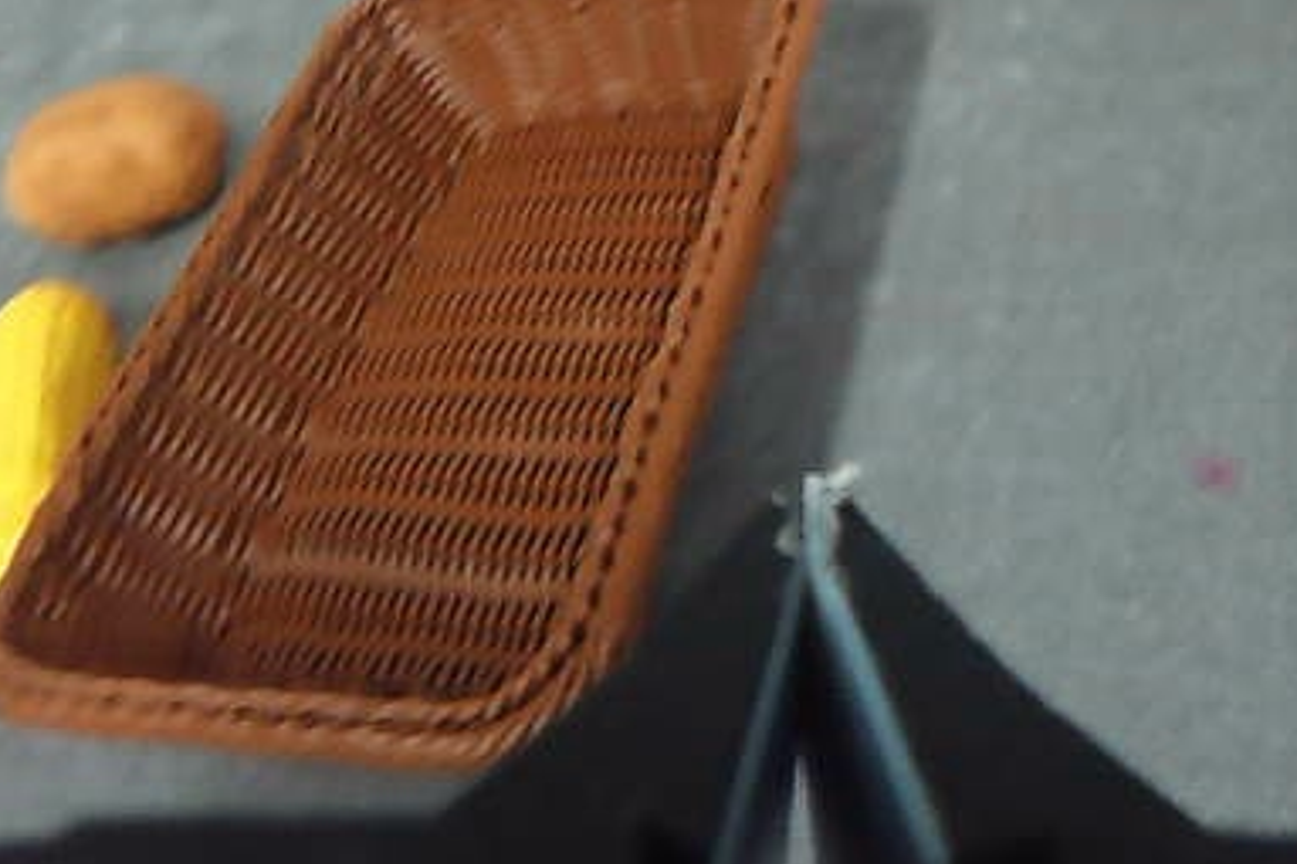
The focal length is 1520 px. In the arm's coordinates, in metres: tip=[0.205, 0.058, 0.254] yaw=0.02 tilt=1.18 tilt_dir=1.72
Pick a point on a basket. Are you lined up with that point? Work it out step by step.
Basket: pixel (445, 340)
Spot straight below the gripper: below the picture
Offset right in the picture ≈ -0.196 m
Offset up in the picture ≈ 0.258 m
Picture right, in the arm's axes = (cos(yaw), sin(yaw)) = (cos(0.02), sin(0.02)) = (1.000, 0.020)
Picture up, in the arm's axes = (-sin(yaw), cos(yaw)) = (-0.020, 1.000)
Move = offset right * picture right + offset up * picture up = -0.196 * (1.000, 0.020) + 0.258 * (-0.020, 1.000) = (-0.201, 0.254) m
Target = tip + move = (0.205, 0.058) + (-0.201, 0.254) = (0.004, 0.312) m
Length of the move = sqrt((-0.201)^2 + 0.254^2) = 0.324 m
Lined up (within 0.02 m)? 0.324 >= 0.02, so no
